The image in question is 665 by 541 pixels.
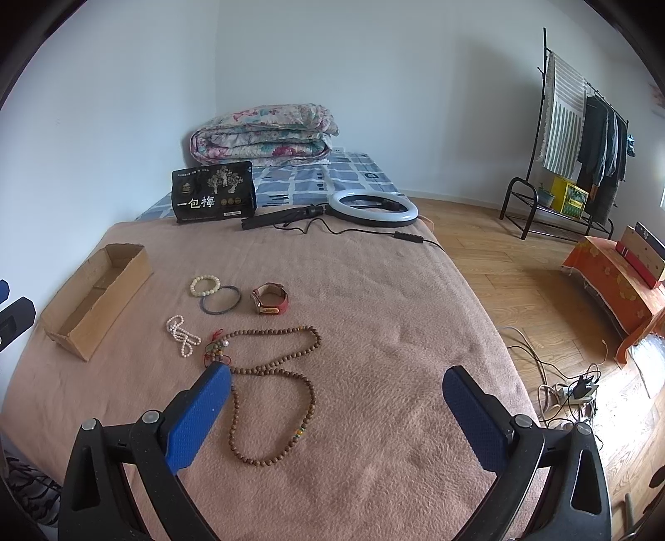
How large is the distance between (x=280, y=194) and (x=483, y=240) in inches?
47.17

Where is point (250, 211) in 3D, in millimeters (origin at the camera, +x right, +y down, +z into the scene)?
(-222, -207, 632)

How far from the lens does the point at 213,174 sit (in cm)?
57.4

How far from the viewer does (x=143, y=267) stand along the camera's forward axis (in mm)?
411

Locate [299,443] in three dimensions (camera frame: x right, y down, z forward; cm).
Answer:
(-3.6, 16.2, 23.2)

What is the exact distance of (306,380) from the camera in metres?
0.29

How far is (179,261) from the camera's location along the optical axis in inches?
18.79

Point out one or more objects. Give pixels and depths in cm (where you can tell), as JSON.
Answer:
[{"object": "box", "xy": [99, 299]}, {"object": "orange-covered table", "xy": [615, 270]}, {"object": "brown necklace", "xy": [271, 369]}, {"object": "wooden floor", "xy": [540, 270], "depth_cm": 113.4}, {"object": "clothes rack", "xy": [582, 137]}]

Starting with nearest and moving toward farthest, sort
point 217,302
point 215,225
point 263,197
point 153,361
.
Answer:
1. point 153,361
2. point 217,302
3. point 215,225
4. point 263,197

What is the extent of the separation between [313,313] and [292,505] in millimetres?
264

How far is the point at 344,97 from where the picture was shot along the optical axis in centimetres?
131.5

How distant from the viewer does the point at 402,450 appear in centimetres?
22.9

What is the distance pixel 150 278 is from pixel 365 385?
18.21 inches

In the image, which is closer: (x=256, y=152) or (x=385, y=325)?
(x=385, y=325)

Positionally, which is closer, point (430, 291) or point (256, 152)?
point (430, 291)

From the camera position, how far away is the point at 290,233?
57.6 centimetres

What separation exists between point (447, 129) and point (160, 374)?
6.608ft

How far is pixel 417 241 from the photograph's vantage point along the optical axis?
567 millimetres
